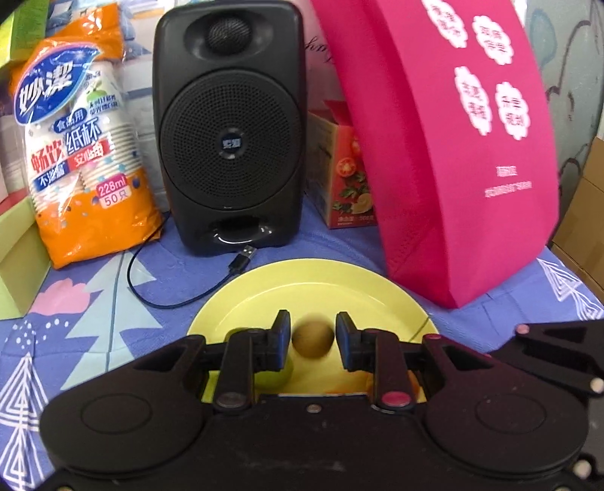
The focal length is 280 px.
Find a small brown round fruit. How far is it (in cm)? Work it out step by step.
Location: (313, 339)
Edge pixels: (312, 319), (314, 359)
Apparent span = √((314 - 312)² + (359 - 319)²) = 40 px
Real span ≈ 2.8 cm
Distance = focal length × real span / apparent span = 280 × 2.8 / 40 = 19.6 cm
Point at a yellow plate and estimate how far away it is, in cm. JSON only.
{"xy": [321, 280], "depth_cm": 23.4}
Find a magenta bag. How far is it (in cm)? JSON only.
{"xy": [453, 151], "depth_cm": 18.6}
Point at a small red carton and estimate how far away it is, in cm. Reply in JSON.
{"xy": [347, 178], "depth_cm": 27.2}
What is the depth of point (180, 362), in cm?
7.6
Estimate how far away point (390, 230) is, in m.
0.228
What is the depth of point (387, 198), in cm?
22.0
